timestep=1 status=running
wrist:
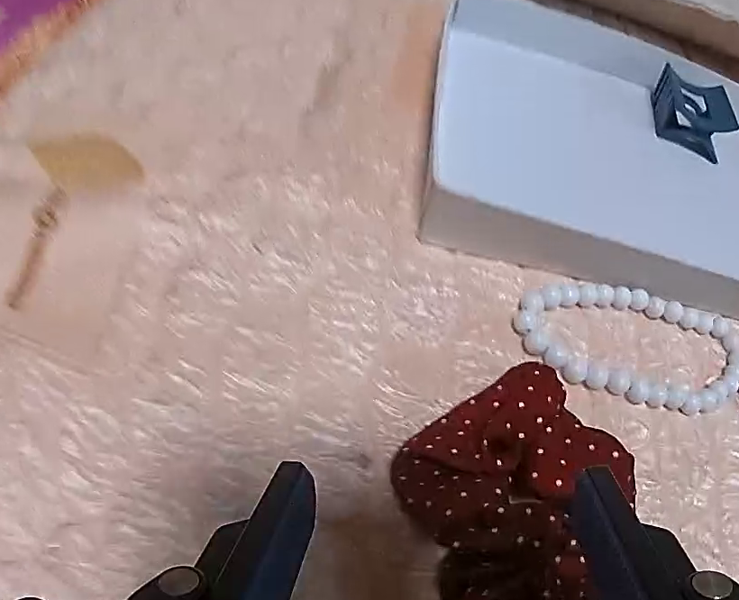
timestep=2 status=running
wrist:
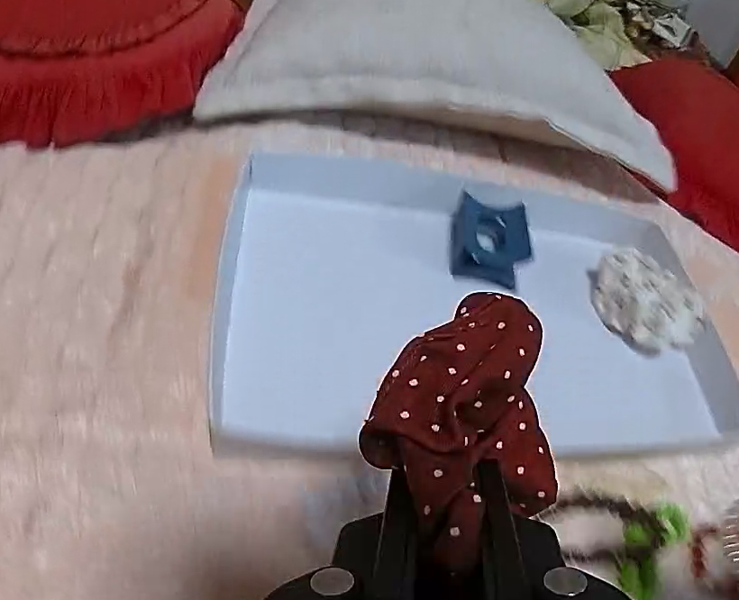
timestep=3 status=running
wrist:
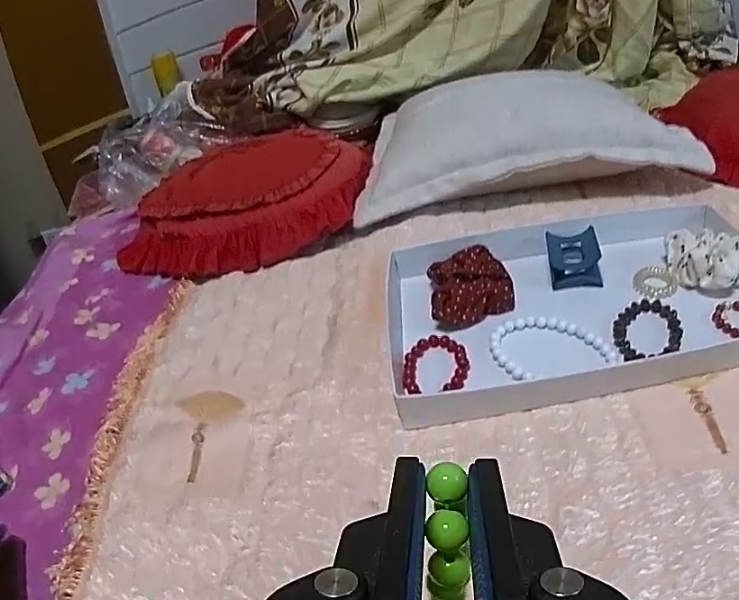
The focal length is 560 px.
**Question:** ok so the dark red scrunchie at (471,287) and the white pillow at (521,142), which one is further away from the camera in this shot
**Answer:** white pillow

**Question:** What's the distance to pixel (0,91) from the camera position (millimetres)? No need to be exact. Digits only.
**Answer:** 1280

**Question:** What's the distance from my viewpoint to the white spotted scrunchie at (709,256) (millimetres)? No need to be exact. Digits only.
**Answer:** 412

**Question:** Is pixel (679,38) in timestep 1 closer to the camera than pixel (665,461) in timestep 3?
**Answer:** no

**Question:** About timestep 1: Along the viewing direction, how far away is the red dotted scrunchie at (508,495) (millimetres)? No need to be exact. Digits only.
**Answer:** 147

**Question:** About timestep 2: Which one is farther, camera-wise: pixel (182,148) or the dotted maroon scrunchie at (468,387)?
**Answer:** pixel (182,148)

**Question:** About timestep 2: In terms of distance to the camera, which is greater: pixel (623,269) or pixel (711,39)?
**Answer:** pixel (711,39)

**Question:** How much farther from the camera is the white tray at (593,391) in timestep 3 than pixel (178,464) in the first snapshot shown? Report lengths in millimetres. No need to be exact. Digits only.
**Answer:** 198

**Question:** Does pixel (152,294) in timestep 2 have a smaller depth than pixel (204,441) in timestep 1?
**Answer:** no

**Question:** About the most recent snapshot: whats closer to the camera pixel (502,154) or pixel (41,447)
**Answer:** pixel (41,447)

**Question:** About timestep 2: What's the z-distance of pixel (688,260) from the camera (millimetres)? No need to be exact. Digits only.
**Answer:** 451

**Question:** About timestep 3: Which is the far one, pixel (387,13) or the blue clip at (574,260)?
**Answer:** pixel (387,13)

